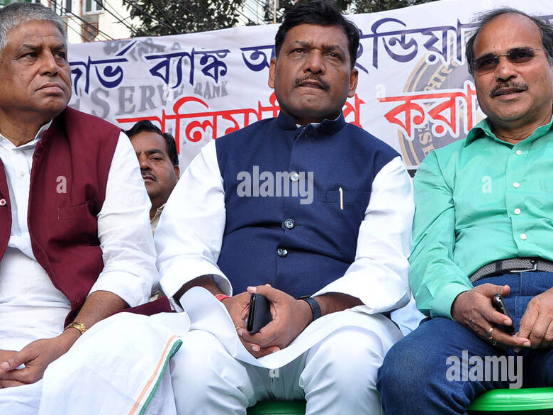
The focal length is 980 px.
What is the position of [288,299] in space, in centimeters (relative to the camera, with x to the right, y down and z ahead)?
(3, 27, 289)

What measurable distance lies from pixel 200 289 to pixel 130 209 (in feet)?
1.65

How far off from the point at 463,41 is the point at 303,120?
8.90 feet

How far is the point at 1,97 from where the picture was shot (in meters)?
3.39

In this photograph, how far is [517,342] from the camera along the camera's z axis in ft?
8.74

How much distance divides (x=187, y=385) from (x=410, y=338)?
64 cm

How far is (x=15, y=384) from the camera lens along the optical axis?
2.80 meters

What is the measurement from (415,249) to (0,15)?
1670 mm

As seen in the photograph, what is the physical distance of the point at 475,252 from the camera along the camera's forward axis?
3074mm

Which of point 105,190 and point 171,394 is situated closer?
point 171,394

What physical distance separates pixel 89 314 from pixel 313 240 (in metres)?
0.78

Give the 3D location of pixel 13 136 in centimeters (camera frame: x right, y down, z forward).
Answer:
(-91, -25, 339)

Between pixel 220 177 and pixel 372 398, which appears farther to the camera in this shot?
pixel 220 177

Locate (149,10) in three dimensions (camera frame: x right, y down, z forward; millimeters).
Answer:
(-1586, -2447, 12221)

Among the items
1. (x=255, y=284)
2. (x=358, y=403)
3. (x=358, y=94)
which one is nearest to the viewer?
(x=358, y=403)

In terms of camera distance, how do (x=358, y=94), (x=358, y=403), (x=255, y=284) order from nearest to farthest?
(x=358, y=403) < (x=255, y=284) < (x=358, y=94)

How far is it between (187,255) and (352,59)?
3.71ft

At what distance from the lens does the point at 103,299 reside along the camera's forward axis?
3.02 metres

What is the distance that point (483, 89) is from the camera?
3328 millimetres

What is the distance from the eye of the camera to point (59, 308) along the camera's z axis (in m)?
3.12

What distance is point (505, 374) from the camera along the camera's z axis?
2.76m

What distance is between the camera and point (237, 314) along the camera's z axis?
9.40ft
